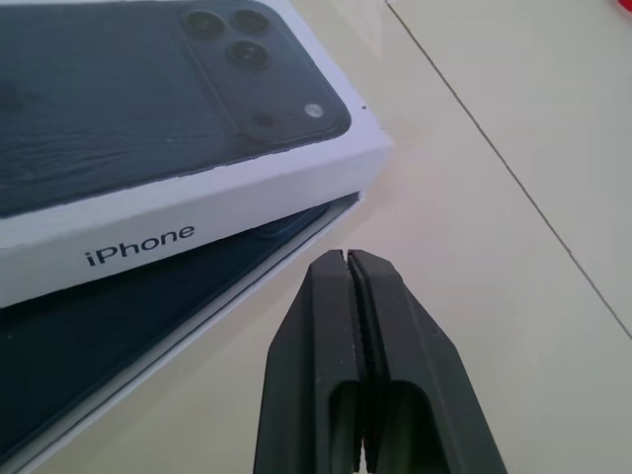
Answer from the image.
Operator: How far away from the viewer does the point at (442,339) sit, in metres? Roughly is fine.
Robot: 0.07 metres.
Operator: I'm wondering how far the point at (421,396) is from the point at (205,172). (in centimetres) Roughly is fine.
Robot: 8 centimetres.
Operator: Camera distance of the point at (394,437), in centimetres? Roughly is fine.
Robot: 6 centimetres.
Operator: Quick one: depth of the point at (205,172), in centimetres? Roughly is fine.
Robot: 11 centimetres.
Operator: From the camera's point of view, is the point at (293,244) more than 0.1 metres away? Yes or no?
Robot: Yes.
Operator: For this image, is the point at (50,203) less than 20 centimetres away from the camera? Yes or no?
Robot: Yes.
